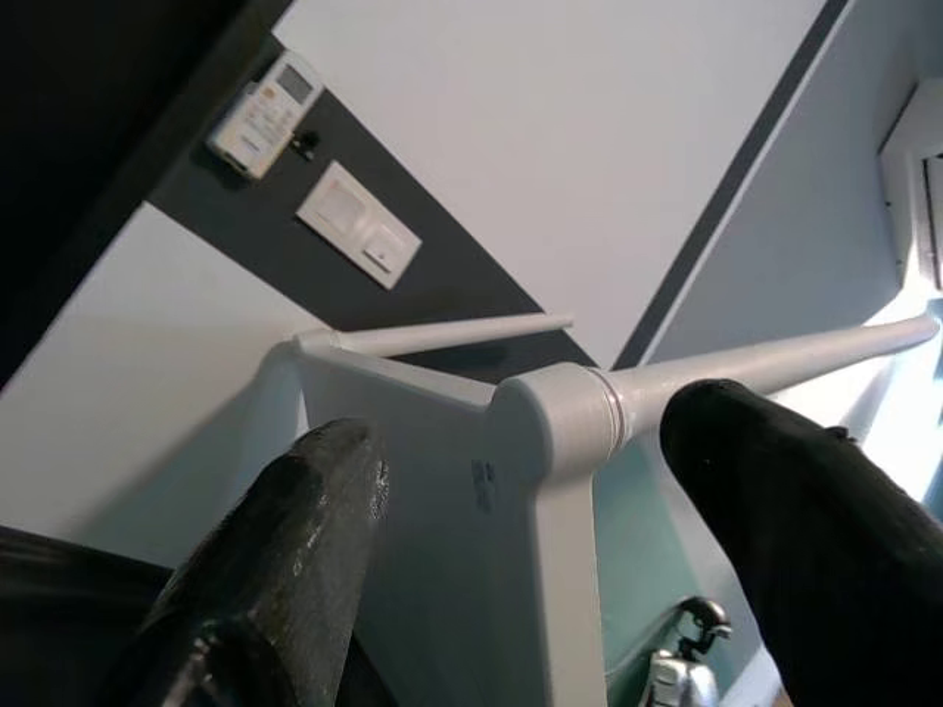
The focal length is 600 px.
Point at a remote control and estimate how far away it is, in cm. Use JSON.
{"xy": [264, 111], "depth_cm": 57.0}
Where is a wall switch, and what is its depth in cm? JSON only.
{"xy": [358, 223], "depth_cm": 68.0}
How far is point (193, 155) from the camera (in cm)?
56.9
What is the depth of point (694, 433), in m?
0.09
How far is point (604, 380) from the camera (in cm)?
25.2
